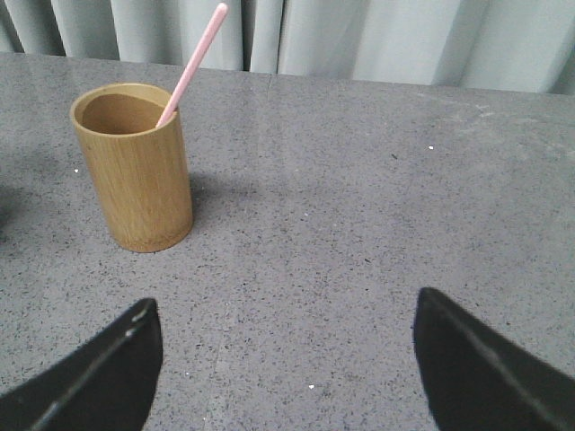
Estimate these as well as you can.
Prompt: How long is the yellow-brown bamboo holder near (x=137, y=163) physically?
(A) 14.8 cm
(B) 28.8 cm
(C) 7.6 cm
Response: A

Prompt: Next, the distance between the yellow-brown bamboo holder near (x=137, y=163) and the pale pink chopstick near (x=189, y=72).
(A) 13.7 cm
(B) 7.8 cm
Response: B

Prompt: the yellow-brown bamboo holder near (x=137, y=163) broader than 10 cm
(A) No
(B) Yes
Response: A

